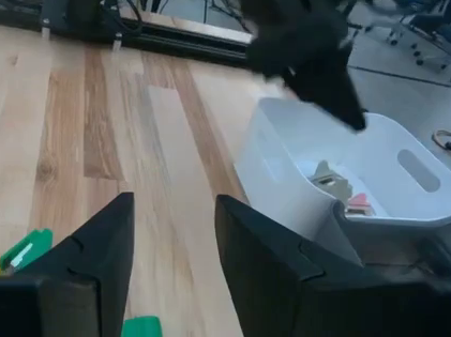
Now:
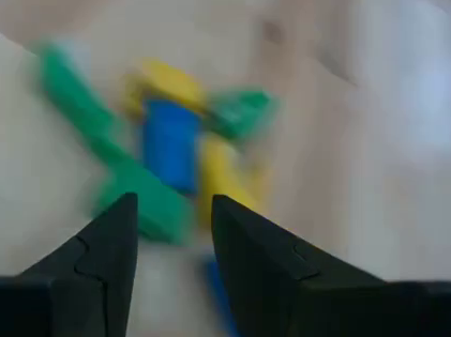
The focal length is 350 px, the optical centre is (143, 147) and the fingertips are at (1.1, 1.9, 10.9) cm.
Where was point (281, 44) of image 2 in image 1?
[50, 179]
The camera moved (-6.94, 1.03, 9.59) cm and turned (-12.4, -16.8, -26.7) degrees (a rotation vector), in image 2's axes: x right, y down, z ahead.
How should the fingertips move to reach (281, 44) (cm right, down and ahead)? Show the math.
Same point in image 1: (50, 179)
Lens distortion: small
With the camera's turn undone = (50, 179) rotated by (12.4, 16.8, 26.7) degrees = (164, 84)
Parallax in x = 164 - 281 = -117 px
Pixels from centre = 164 - 143 = 21 px
Depth = (focal length * move right - pixels from centre * move ahead) / parallax = (350 * (-6.94) - 21 * 9.59) / (-117) = (-2429 - 201.39) / (-117) = -2630.39 / (-117) = 22.5 cm
Right of the camera ~ 9.0 cm
Down from the camera ~ -6.7 cm
Offset = (right, down, depth) - fingertips = (9.0, -6.7, 22.5) - (1.1, 1.9, 10.9) = (7.9, -8.6, 11.6) cm
Between the fingers? no
